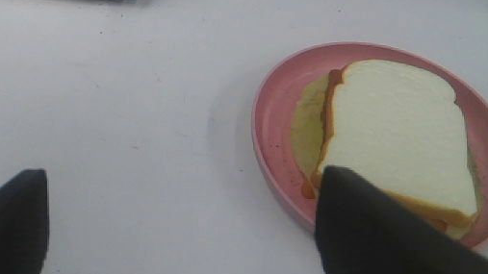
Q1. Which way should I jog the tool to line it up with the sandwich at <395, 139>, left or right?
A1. I'm going with right.

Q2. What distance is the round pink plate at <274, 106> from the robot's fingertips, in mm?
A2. roughly 322 mm

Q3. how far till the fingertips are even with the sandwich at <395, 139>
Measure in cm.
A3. Something like 21.5 cm.

